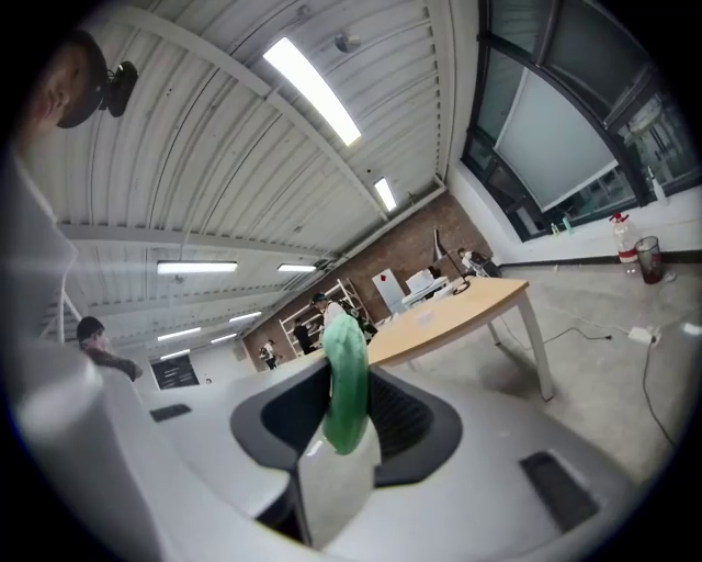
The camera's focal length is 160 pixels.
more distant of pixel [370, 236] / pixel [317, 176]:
Pixel [370, 236]
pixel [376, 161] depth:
2.4 m
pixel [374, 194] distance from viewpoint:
3.4 m
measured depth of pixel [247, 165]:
1.5 m
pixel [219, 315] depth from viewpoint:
4.6 m
